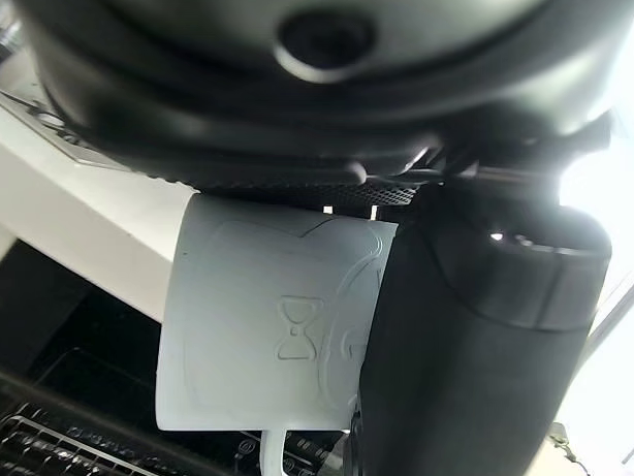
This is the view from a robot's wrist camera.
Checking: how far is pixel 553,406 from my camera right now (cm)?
6.0 cm.
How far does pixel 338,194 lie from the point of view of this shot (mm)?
87 mm.
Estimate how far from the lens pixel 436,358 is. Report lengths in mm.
61 mm.
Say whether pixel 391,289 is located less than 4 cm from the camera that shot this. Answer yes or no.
No.
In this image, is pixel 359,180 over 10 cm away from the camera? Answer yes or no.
No.
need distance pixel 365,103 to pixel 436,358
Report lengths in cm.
5.0 cm.
